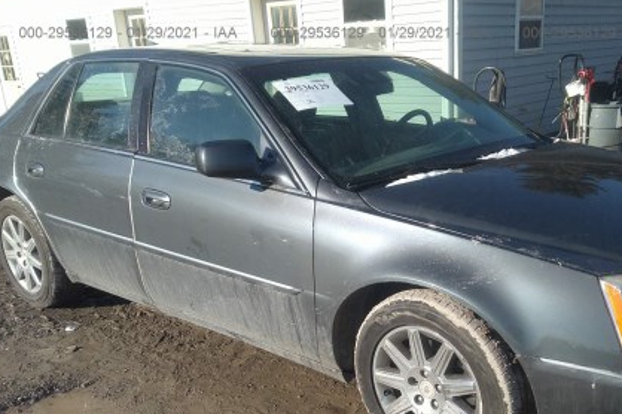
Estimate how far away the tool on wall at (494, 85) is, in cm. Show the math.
Edges: (492, 65), (492, 103)
Actual size: about 27.7 cm
Size in the image = 103 - 65 = 38 px
Focal length: about 700 px
Distance = focal length * actual size / size in the image = 700 * 27.7 / 38 = 510.3 cm
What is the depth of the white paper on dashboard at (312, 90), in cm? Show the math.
Edges: (270, 82), (353, 104)
Actual size: about 40.2 cm
Size in the image = sqrt((353 - 270)^2 + (104 - 82)^2) = 86 px
Distance = focal length * actual size / size in the image = 700 * 40.2 / 86 = 327.2 cm
